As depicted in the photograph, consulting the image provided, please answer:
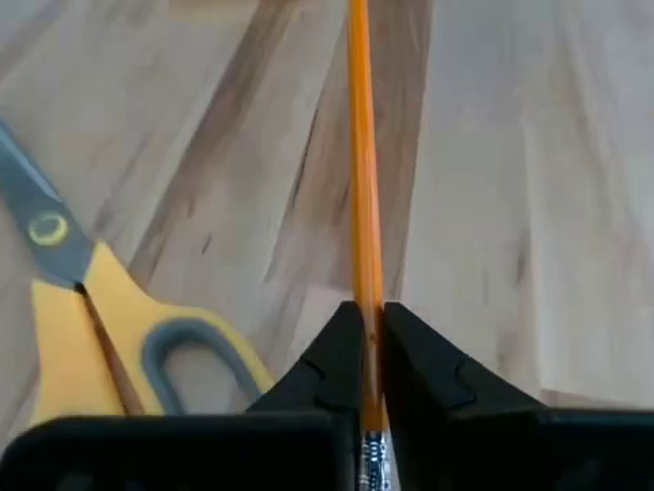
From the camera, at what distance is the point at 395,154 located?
171 mm

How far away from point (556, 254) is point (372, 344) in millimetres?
94

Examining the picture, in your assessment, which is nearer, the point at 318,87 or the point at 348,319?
the point at 348,319

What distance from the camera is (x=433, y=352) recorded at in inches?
3.02

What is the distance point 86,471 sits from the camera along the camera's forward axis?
3.6cm

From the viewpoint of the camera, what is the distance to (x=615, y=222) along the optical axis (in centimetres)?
16.0

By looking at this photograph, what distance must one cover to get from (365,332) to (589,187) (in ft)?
0.420

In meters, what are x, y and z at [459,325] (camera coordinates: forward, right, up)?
(0.136, 0.041, -0.025)

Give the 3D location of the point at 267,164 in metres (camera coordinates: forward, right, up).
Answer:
(0.165, -0.022, 0.030)

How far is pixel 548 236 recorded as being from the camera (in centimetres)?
15.5

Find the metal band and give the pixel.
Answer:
(374, 461)

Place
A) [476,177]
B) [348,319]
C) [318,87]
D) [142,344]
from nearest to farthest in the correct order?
1. [348,319]
2. [142,344]
3. [476,177]
4. [318,87]

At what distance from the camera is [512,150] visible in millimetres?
176

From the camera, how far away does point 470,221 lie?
156 millimetres

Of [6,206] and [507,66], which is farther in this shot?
[507,66]

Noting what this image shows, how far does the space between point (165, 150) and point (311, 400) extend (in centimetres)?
13.3

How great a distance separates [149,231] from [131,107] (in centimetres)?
6.3

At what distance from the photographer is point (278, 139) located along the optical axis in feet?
0.565
